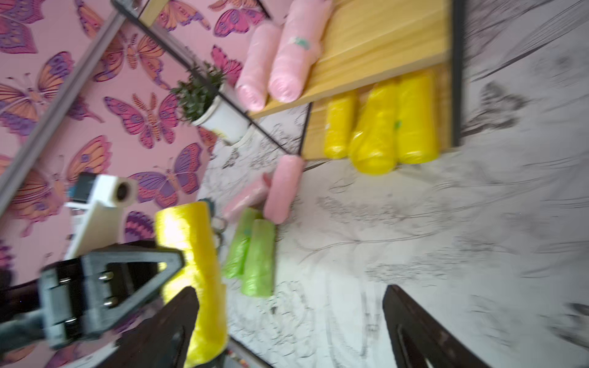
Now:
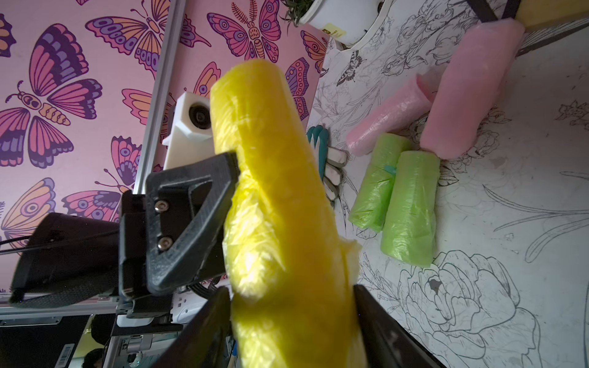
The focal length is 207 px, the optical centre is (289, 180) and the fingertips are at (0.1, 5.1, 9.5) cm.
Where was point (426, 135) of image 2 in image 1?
[266, 210]
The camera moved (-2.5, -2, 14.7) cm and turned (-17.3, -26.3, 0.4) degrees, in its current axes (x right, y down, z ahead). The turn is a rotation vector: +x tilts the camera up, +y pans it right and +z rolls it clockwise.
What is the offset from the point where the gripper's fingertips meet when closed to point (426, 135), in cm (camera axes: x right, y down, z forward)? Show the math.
In image 1: (266, 210)
Lens distortion: small
Corrected for the turn = (266, 210) rotated by (17.3, 26.3, -0.4) degrees = (365, 146)
Shift in x = 365 - 426 = -61 px
Pixels from centre = 365 - 289 = 76 px
Depth = (focal length * move right - pixels from centre * move ahead) / shift = (207 * (-2.5) - 76 * 14.7) / (-61) = (-517.5 - 1117.2) / (-61) = -1634.7 / (-61) = 26.8 cm
Right of the camera ≈ 17.8 cm
Down from the camera ≈ -5.5 cm
Offset = (right, down, depth) - fingertips = (17.8, -5.5, 26.8) - (0.1, 5.1, 9.5) = (17.7, -10.6, 17.3) cm
Is that point where the fingertips would close? no
